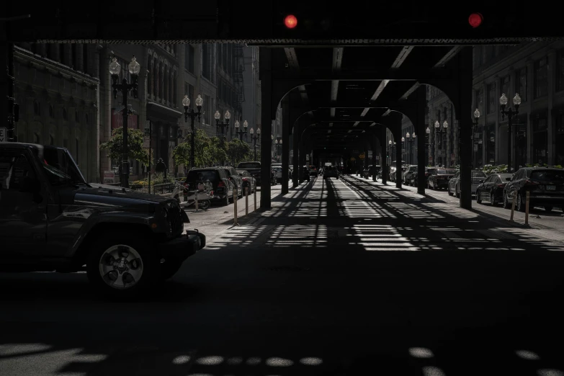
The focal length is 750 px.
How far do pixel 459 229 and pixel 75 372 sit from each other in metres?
16.5

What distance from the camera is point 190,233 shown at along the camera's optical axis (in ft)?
34.0

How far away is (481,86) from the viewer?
262 feet

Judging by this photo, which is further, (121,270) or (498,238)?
(498,238)

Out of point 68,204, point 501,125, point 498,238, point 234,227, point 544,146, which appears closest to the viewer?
point 68,204

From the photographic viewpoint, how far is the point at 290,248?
1605 cm

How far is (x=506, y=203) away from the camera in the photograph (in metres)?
31.2

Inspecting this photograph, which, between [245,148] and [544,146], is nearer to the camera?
[544,146]

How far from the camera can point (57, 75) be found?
135 ft

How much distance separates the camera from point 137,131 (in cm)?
4222

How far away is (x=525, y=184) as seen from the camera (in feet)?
93.4

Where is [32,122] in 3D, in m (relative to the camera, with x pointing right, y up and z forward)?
(-12.60, 3.30, 37.72)

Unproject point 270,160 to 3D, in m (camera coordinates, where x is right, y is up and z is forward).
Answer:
(-0.49, 1.14, 31.52)

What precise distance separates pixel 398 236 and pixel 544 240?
3481mm

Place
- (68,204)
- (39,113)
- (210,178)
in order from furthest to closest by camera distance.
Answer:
(39,113) > (210,178) > (68,204)

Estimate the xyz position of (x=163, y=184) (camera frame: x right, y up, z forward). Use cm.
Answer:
(-645, 22, 4075)

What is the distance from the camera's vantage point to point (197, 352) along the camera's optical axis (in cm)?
680

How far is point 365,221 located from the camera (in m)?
24.4

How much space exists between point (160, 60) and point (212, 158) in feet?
43.3

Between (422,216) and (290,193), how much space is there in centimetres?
2307

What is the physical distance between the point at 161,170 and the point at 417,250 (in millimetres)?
22929

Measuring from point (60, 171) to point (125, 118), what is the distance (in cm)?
1768

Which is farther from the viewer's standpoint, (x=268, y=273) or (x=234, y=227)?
(x=234, y=227)
